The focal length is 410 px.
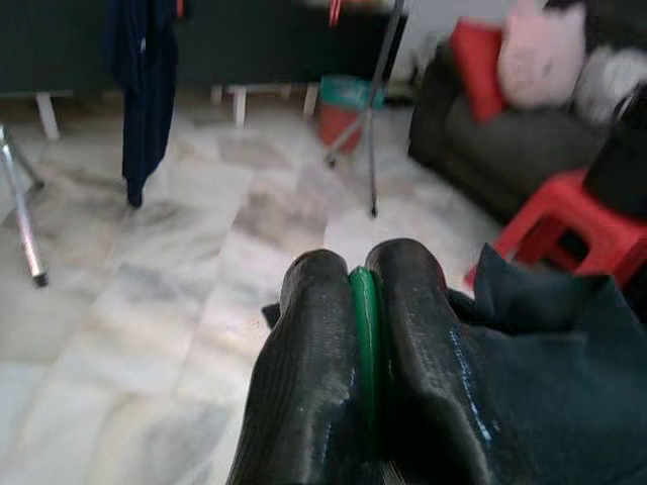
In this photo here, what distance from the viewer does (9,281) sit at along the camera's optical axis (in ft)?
3.316

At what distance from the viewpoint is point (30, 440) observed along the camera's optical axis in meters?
0.791

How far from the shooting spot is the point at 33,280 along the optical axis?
1.026 m

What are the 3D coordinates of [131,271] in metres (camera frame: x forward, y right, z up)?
(1.114, -0.538, -0.079)

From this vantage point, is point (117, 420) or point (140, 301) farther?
point (140, 301)

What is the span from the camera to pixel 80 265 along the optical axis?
1092mm

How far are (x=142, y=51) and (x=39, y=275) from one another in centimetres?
59.9

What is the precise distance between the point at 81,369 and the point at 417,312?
3.402 ft

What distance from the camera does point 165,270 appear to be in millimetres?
1141

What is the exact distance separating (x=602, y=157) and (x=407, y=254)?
124.8 centimetres

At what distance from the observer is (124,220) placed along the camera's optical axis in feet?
4.095

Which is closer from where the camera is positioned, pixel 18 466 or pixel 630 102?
pixel 18 466

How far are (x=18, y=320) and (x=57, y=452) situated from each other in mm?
337

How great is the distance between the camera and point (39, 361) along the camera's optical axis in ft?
2.925

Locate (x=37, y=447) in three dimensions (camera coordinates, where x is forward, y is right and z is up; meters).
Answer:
(0.786, -0.561, -0.395)

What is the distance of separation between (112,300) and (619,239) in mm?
1307

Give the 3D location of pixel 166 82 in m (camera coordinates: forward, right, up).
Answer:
(1.087, -0.434, 0.429)

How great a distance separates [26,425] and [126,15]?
2.788 feet

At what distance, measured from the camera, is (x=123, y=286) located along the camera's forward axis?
107.3 cm

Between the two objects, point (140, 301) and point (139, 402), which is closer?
point (139, 402)

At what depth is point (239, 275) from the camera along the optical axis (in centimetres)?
118.2
